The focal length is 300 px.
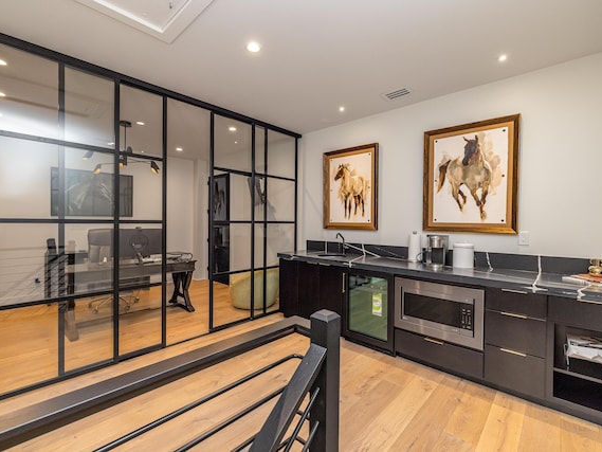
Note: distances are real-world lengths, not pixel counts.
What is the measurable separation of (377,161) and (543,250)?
1.85 metres

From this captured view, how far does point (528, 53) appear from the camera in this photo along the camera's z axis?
2.30 meters

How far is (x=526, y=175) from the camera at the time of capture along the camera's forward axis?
2.62 meters

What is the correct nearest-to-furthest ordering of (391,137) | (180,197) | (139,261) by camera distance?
(139,261)
(391,137)
(180,197)

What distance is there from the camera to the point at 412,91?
3009 millimetres

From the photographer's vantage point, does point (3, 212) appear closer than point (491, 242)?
Yes

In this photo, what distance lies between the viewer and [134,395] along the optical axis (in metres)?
0.72

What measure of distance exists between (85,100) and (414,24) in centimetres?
266

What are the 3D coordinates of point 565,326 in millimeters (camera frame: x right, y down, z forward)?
(1935, 736, 2170)

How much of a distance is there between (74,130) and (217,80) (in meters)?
1.27

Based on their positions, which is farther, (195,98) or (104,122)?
(195,98)

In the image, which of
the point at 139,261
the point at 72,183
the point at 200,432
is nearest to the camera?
the point at 200,432

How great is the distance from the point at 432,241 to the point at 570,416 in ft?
5.16

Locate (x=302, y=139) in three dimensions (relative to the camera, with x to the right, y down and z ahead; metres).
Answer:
(0.02, -1.31, 4.51)

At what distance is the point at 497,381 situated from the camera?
229 centimetres

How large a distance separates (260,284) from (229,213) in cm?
107

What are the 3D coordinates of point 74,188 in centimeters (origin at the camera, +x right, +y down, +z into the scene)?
(-189, -31, 250)

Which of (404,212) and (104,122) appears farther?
(404,212)

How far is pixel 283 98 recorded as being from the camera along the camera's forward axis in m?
3.22

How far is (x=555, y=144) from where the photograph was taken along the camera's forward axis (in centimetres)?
248

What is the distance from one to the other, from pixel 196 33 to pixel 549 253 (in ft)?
10.8

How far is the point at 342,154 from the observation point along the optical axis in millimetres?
3956

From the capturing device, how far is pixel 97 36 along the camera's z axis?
2146mm
